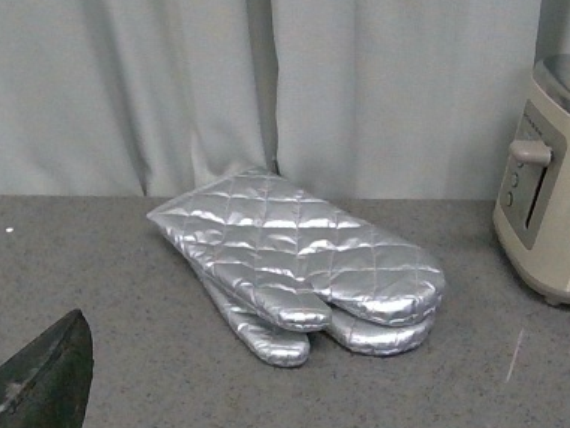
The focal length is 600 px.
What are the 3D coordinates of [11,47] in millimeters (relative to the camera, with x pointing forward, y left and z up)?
(581, 270, 164)

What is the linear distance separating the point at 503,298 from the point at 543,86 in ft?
0.631

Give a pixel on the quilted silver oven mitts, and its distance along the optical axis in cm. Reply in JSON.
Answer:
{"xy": [301, 264], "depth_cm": 53.2}

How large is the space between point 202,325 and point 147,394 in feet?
0.272

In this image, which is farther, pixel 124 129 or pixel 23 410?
pixel 124 129

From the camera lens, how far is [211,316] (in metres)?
0.518

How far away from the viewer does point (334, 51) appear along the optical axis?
57.5cm

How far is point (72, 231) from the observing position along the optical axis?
24.27 inches

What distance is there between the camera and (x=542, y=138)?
19.79 inches

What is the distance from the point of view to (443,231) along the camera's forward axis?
63.8 cm

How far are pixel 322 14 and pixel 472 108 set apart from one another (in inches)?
7.65

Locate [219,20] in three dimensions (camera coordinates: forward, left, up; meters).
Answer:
(0.561, 0.062, 0.182)

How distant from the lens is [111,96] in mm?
614

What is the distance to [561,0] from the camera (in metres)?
0.599

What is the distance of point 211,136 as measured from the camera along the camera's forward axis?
0.639 m

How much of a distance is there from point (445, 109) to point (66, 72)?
1.284 ft

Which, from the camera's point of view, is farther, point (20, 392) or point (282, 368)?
point (282, 368)

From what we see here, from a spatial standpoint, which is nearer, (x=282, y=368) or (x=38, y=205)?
(x=282, y=368)
